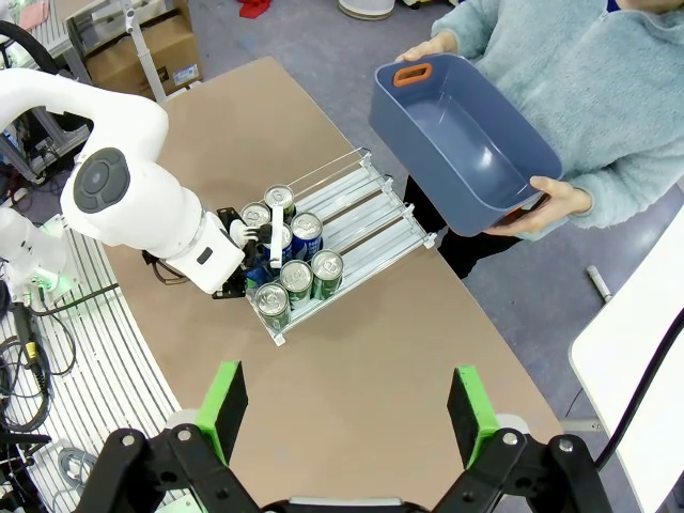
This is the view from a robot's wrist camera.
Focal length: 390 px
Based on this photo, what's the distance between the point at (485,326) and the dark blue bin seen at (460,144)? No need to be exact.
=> 14 inches
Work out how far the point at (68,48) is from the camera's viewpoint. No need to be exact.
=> 46 inches
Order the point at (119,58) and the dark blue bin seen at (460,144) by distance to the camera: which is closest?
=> the dark blue bin seen at (460,144)
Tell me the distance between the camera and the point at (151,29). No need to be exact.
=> 65 inches
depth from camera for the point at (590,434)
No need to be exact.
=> 61 inches
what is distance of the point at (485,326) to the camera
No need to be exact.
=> 29 inches
